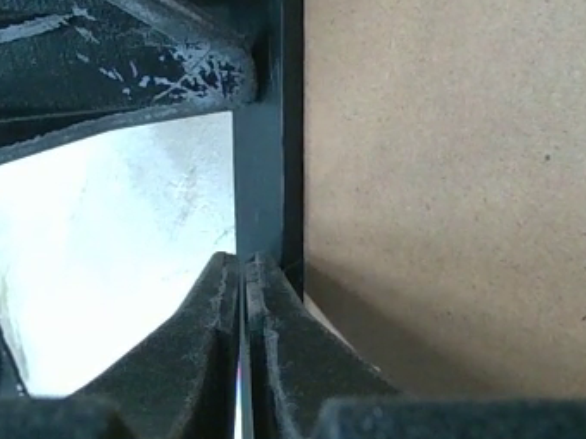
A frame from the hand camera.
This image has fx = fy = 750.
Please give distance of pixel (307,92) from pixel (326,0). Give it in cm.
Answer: 1.7 centimetres
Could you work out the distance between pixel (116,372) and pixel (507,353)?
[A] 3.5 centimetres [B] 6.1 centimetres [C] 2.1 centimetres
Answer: [B]
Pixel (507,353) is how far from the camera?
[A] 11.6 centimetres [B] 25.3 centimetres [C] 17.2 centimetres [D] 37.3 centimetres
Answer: [A]
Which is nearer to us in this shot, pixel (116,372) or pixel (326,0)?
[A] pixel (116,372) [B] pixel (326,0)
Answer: [A]
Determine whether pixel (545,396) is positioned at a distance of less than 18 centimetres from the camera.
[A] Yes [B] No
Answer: [A]
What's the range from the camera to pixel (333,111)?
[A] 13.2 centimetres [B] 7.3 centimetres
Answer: [A]
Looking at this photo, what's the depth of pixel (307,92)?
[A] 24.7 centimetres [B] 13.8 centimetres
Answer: [B]
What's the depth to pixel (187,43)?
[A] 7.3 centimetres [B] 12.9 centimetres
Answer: [B]
